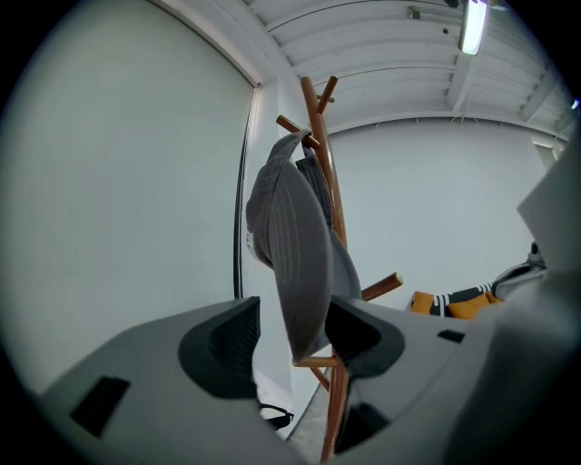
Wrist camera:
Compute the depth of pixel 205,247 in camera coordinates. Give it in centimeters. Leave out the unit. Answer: 48.3
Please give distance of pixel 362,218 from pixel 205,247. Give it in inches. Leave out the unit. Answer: 53.3
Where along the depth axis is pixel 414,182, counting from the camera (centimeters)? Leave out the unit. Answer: 107.1
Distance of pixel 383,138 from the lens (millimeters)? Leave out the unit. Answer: 1229
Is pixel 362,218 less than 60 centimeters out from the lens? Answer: Nope.
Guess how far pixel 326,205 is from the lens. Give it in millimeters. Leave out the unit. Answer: 199
